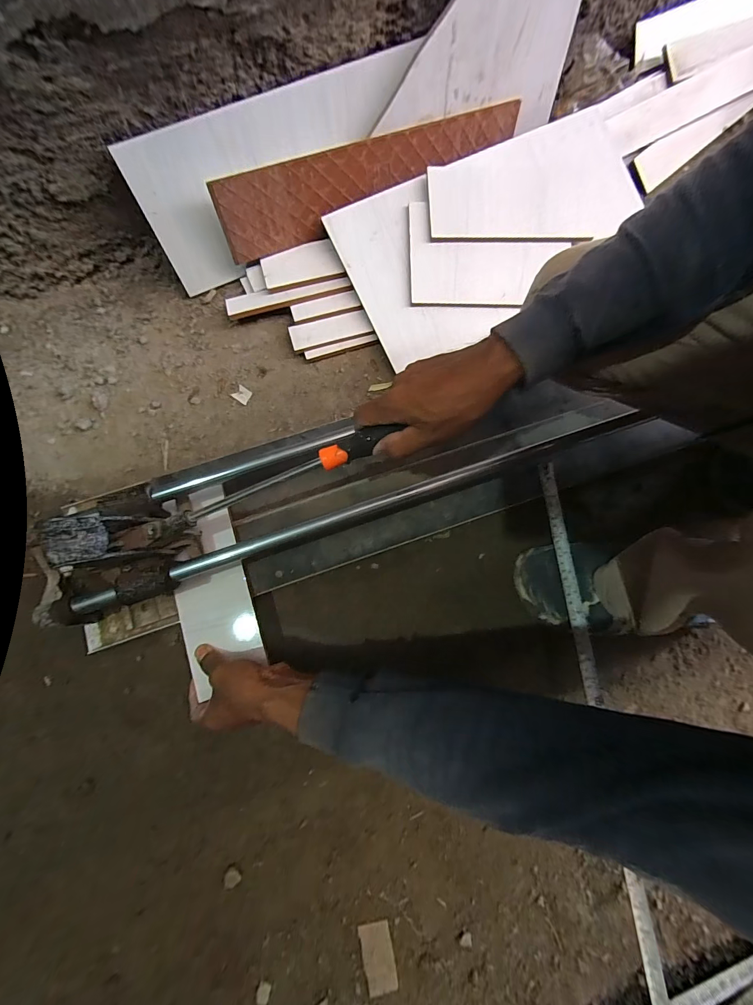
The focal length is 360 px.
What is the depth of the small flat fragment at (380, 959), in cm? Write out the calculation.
Edges: (371, 922), (385, 995)
Actual span ≈ 8.8 cm
Apparent span = √((385 − 371)² + (995 − 922)²) = 74 px
Depth = focal length × actual span ÷ apparent span = 360 × 8.8 ÷ 74 = 42.8 cm
